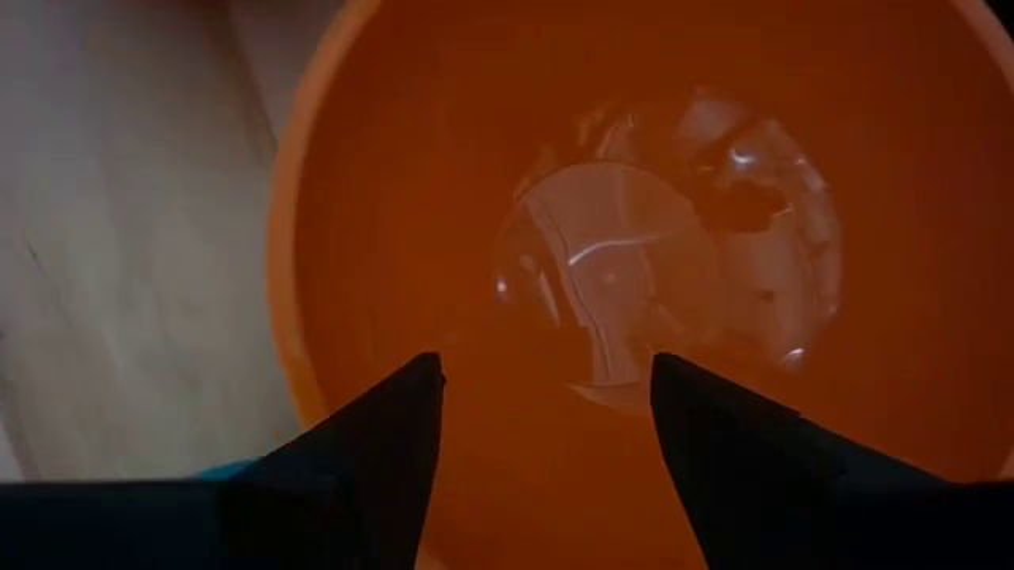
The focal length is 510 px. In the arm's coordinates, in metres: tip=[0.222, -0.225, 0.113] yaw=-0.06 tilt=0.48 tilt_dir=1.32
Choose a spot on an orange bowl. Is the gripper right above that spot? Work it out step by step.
Orange bowl: pixel (634, 206)
Spot straight below the gripper: (517, 368)
Gap right in the image: about 0.048 m
Gap up in the image: about 0.064 m
Image right, in the arm's axes = (cos(yaw), sin(yaw)) = (cos(-0.06), sin(-0.06)) = (0.998, -0.060)
Image up, in the arm's axes = (-sin(yaw), cos(yaw)) = (0.060, 0.998)
Move = gap right * image right + gap up * image up = 0.048 * (0.998, -0.060) + 0.064 * (0.060, 0.998) = (0.052, 0.061) m
Target = tip + move = (0.222, -0.225) + (0.052, 0.061) = (0.274, -0.164) m
Distance to move = sqrt(0.052^2 + 0.061^2) = 0.080 m
Lined up (within 0.02 m)? 0.080 >= 0.02, so no
